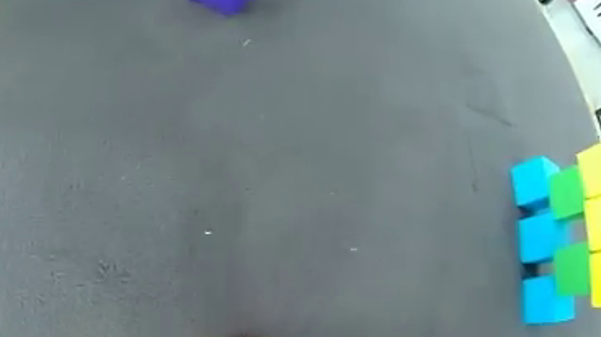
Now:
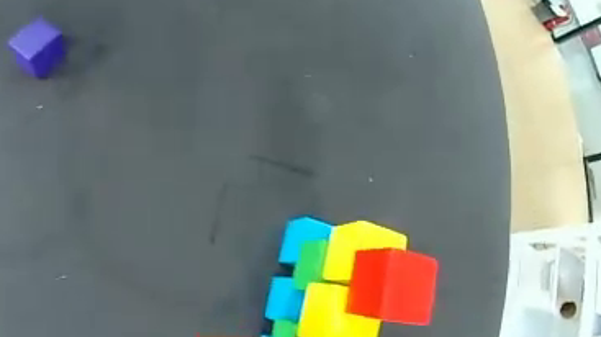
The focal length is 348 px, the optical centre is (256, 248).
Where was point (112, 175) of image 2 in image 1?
[369, 119]
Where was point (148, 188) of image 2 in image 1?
[408, 134]
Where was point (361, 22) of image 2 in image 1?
out of view
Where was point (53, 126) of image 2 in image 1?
[274, 63]
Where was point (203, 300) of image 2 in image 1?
[483, 251]
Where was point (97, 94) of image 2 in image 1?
[313, 34]
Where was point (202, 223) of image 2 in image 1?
[461, 170]
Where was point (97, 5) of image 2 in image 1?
out of view
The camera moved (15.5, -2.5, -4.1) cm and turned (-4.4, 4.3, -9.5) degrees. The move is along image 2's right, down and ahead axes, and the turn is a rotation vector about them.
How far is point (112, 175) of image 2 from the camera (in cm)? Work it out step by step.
Same point in image 1: (369, 119)
Lens distortion: too large to triangulate
Depth by eye ≈ 21.1 cm
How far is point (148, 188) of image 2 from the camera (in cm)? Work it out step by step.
Same point in image 1: (408, 134)
Lens distortion: too large to triangulate
Depth by eye ≈ 21.8 cm
